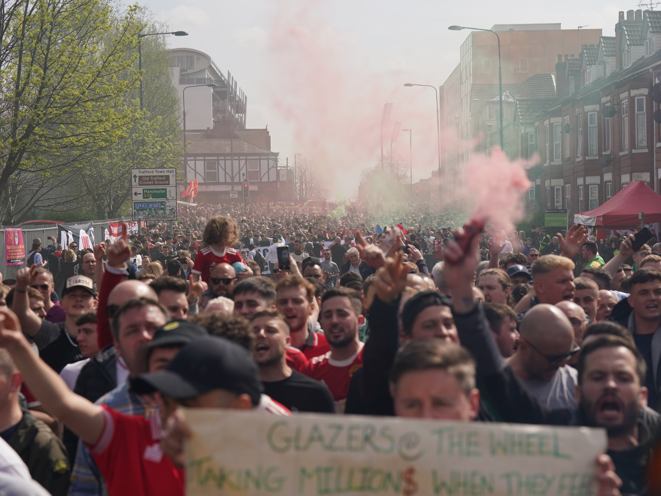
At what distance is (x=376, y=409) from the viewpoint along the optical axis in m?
3.66

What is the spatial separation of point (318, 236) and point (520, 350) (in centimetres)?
2168

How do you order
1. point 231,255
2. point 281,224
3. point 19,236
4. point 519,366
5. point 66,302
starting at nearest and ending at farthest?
point 519,366
point 66,302
point 231,255
point 19,236
point 281,224

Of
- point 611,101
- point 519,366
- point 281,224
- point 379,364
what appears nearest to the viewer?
point 379,364

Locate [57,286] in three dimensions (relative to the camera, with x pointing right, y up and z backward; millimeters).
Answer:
(-6306, -899, -17595)

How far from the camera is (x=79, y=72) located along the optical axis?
23.0m

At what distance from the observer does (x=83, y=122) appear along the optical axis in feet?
77.1

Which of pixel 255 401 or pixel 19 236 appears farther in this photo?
pixel 19 236

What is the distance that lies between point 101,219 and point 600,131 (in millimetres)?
25955

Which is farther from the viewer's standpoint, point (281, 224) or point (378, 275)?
point (281, 224)

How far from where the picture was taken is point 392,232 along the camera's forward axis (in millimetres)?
5678

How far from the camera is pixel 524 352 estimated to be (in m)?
4.37

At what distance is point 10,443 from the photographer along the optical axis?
370cm

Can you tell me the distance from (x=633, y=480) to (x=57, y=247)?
2073 centimetres

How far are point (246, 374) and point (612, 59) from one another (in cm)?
3712

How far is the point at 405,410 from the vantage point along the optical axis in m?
2.82

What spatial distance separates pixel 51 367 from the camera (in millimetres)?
5847

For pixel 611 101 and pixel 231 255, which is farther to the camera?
pixel 611 101

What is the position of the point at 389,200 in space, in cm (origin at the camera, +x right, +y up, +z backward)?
(386, 309, -4917)

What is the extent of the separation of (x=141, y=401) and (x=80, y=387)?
102 cm

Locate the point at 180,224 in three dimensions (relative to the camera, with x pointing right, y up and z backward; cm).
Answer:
(-870, 139, -4414)

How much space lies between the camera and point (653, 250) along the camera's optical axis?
16010 millimetres

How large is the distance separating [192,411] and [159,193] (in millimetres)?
22558
